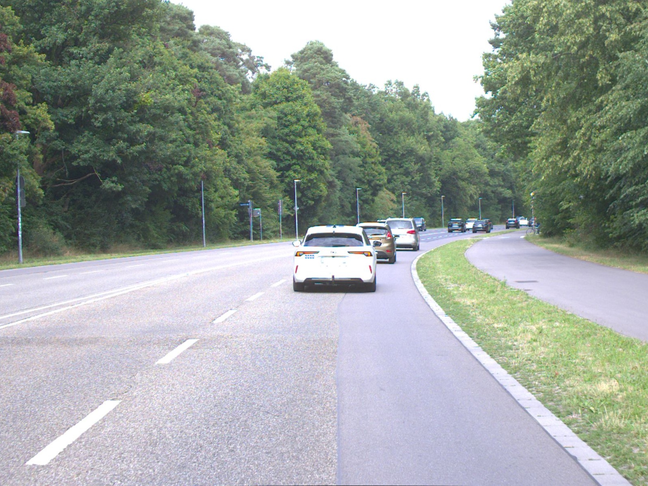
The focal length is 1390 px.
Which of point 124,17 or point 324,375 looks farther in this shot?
point 124,17

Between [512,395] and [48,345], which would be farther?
[48,345]

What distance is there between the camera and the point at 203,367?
1416 centimetres

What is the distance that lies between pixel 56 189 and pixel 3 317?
4201 cm

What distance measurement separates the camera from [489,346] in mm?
16866

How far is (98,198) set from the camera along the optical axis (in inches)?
2862

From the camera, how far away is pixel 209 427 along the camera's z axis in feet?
33.3

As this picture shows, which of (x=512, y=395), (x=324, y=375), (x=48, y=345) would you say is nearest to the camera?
(x=512, y=395)

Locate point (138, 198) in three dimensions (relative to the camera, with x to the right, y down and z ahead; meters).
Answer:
(-9.65, -2.30, 72.40)

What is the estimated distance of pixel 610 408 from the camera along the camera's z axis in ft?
35.8

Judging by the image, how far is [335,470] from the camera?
27.6 ft

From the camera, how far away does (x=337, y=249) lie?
2833 centimetres

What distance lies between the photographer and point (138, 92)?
223 ft

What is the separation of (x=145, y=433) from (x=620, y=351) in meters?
6.75

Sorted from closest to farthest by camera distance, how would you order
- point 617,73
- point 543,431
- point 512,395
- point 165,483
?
1. point 165,483
2. point 543,431
3. point 512,395
4. point 617,73

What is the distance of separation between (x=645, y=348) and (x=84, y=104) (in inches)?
2185

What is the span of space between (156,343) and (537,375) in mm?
5347

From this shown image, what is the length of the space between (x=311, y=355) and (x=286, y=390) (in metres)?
3.10

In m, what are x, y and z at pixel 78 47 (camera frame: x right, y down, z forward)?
(-12.44, -9.87, 70.58)

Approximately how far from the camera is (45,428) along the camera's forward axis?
397 inches

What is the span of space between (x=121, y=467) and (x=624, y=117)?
3397cm

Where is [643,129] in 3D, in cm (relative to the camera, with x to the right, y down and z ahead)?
(879, -309, 3807)
